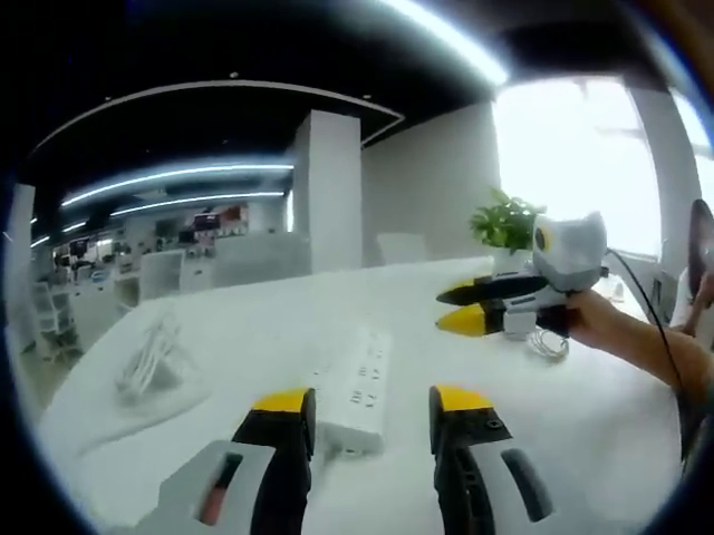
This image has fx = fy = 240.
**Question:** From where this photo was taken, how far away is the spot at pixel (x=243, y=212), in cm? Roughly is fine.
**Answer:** ~376 centimetres.

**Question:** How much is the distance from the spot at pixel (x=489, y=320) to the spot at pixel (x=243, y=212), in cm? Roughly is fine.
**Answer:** ~443 centimetres.

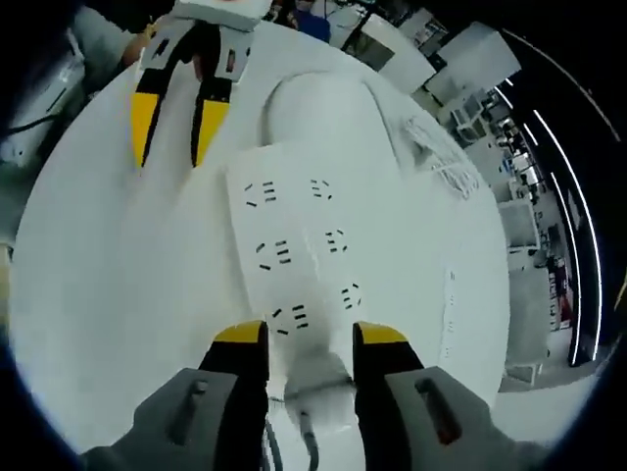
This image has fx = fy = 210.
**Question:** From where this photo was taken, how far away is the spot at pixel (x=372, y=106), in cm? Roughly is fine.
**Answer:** ~31 centimetres.

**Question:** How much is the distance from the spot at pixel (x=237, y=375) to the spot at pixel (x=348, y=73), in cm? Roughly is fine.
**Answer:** ~47 centimetres.

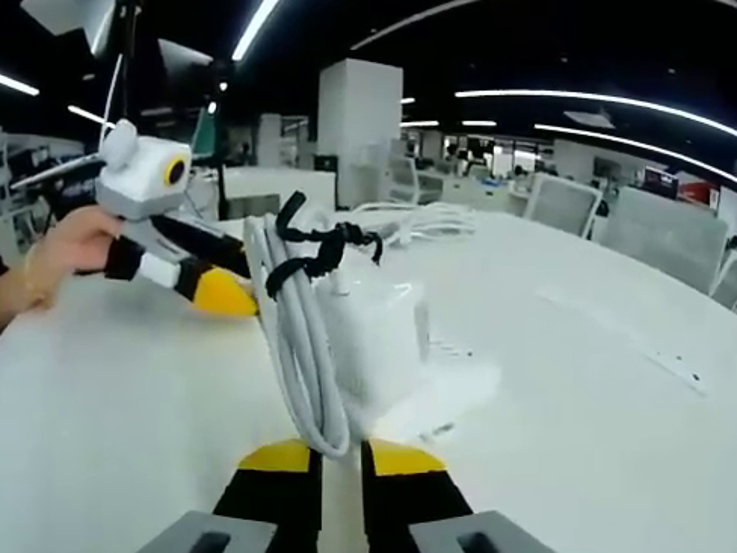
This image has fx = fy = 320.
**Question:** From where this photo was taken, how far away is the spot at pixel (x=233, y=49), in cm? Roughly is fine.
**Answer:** ~336 centimetres.

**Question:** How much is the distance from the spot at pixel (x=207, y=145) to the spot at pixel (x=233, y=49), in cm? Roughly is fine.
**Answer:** ~346 centimetres.

